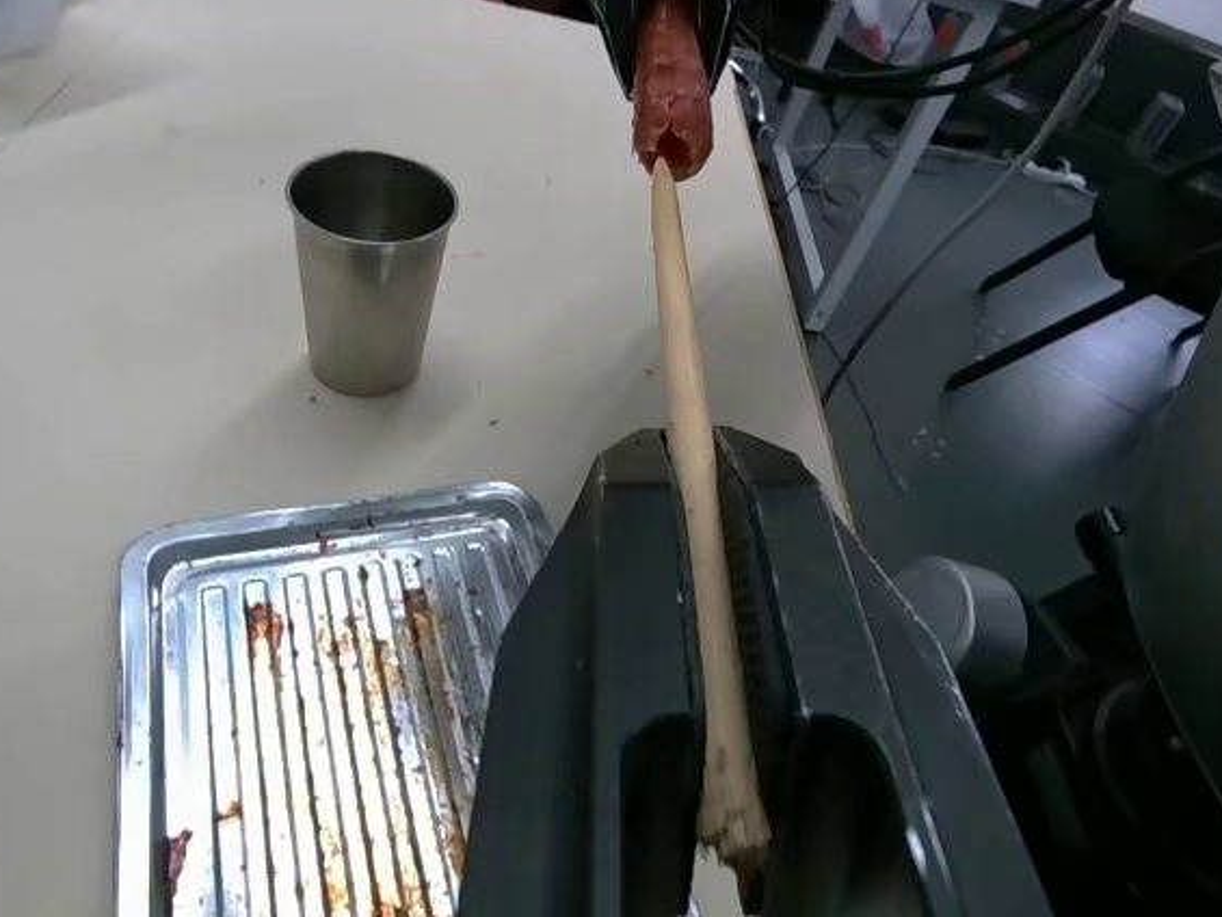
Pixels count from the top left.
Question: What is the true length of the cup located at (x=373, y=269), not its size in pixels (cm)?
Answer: ~9.8 centimetres

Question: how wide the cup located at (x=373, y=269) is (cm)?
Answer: ~5.1 centimetres

